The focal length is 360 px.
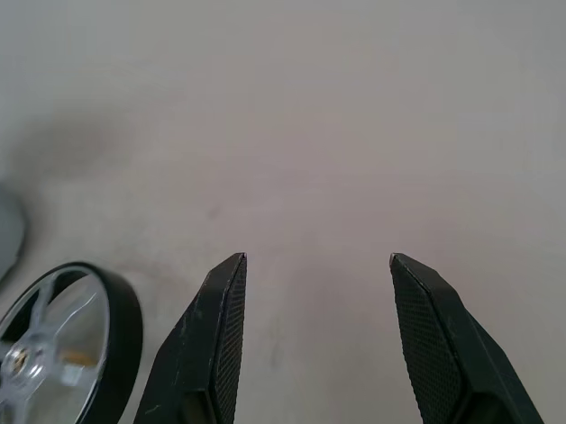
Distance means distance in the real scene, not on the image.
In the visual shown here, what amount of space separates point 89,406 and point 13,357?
1.70 inches

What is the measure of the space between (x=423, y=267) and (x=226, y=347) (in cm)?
5.2

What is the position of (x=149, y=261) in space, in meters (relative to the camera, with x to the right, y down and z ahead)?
(-0.064, 0.024, 0.171)

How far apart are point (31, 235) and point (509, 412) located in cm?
22.2

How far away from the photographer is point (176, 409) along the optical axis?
2.24 inches

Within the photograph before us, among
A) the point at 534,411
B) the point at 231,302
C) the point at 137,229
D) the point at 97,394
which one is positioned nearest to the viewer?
the point at 534,411

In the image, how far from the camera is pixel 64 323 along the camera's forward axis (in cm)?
13.1

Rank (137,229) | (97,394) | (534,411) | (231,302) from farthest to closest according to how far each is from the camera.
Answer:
(137,229) > (97,394) > (231,302) > (534,411)

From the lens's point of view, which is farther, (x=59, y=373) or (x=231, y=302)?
(x=59, y=373)

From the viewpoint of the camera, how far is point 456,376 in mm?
63

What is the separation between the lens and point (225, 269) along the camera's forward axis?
0.089 m

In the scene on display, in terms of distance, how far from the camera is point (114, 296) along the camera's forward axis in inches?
5.31

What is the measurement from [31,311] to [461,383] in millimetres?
154

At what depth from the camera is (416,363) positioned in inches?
3.18

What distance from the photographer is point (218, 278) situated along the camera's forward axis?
84mm

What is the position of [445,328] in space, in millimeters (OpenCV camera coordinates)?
(32, 23, 69)

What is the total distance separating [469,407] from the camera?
0.062m

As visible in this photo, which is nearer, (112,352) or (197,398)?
(197,398)

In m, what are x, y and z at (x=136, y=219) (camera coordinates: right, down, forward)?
(-0.077, 0.004, 0.187)

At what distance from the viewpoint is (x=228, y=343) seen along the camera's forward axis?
0.073 meters

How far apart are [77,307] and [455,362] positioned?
12.9 centimetres

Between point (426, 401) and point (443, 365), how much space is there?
1.4 centimetres

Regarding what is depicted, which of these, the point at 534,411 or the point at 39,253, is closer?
the point at 534,411
